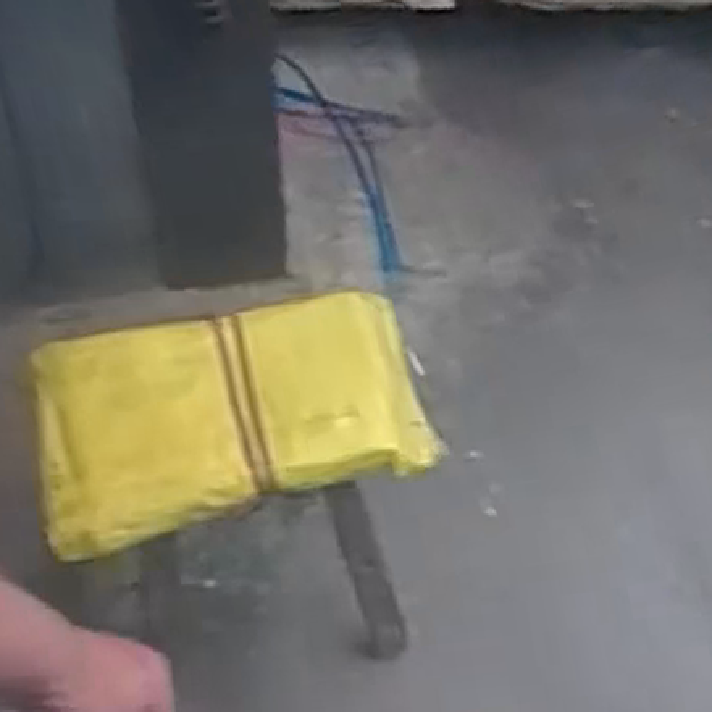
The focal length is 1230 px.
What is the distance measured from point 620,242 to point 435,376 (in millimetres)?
457

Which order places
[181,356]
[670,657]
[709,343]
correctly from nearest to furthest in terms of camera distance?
[181,356]
[670,657]
[709,343]

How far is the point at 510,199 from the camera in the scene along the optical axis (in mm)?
1976

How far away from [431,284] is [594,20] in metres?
0.636

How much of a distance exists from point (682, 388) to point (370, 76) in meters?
0.783

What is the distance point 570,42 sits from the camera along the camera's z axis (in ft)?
7.023

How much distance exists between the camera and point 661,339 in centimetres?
186.2

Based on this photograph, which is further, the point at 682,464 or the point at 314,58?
the point at 314,58

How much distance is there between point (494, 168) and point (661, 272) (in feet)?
1.035

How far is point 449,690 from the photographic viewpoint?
57.75 inches

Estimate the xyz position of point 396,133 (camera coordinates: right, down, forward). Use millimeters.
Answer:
(68, -372, 2061)

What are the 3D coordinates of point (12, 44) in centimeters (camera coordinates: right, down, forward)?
(-39.2, -35.5, 141.5)

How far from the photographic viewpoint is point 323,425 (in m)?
1.235

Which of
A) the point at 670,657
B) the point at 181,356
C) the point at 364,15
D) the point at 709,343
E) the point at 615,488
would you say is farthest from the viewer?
the point at 364,15

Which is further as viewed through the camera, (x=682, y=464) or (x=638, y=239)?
(x=638, y=239)

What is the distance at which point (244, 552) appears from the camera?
1535 millimetres

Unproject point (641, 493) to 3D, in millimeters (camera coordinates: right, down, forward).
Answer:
(385, 185, 1657)

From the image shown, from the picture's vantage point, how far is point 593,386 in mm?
1764

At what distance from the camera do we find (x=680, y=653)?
149.1cm

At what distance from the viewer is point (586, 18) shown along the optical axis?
6.957ft

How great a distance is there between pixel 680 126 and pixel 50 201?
3.621 ft

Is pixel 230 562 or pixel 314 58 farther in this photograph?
pixel 314 58

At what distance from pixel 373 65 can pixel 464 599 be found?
1.009 meters
